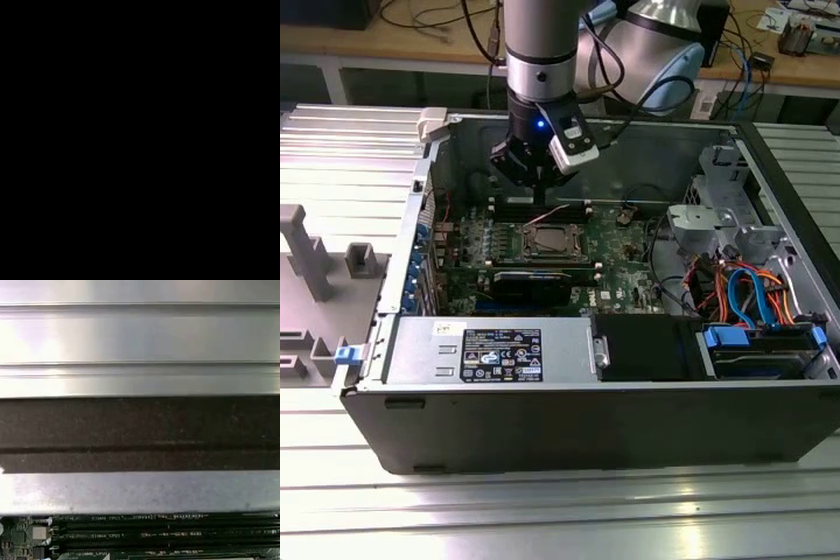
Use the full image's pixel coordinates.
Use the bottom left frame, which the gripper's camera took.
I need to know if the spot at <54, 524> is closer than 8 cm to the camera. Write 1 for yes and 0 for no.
0
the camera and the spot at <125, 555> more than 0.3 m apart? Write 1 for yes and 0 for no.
0
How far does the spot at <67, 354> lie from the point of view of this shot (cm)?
24.6 cm
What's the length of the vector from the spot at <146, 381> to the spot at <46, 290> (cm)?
8.9 cm
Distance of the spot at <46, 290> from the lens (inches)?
9.6 in
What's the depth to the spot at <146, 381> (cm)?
24.7 cm
